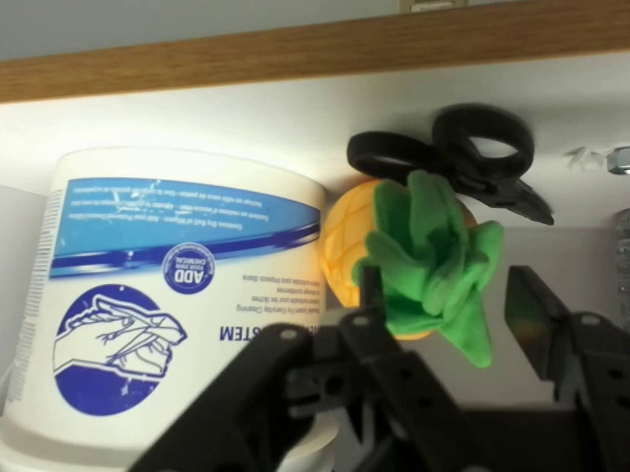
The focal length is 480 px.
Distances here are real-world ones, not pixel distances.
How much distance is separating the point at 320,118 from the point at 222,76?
4.0 cm

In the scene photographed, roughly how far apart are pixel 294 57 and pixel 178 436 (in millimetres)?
114

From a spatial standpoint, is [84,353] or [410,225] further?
[84,353]

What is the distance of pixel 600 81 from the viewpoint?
136 millimetres

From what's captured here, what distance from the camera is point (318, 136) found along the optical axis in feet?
0.67

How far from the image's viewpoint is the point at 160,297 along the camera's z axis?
0.726 feet

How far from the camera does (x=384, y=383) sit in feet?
0.30

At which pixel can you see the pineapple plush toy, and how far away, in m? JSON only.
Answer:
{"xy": [350, 229], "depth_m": 0.230}

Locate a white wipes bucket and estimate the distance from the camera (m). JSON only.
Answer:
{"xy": [193, 216], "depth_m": 0.229}

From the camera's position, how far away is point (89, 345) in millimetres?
220

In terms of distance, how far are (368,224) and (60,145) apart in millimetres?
155

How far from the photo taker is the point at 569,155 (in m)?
0.20

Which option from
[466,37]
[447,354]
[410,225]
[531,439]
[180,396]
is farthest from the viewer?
[447,354]

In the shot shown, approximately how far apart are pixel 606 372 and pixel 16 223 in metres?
0.39

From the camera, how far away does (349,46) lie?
0.15m

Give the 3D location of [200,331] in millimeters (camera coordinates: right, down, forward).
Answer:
(-51, 43, 222)

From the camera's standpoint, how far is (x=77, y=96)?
182 millimetres

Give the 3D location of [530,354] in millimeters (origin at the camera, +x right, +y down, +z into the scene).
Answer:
(65, 36, 141)

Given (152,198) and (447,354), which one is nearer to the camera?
(152,198)
